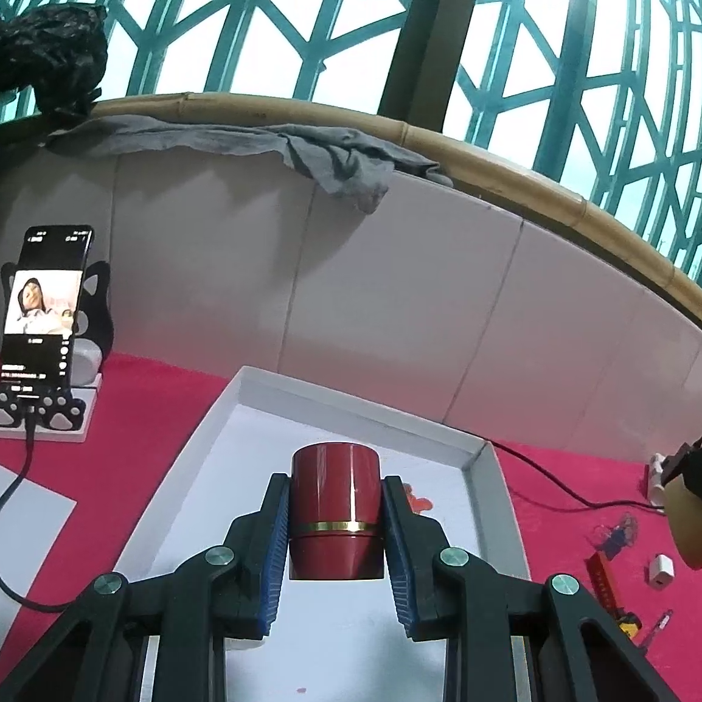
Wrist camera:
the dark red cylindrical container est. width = 0.025 meters
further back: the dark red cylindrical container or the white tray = the white tray
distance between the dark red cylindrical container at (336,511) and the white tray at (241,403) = 0.268 meters
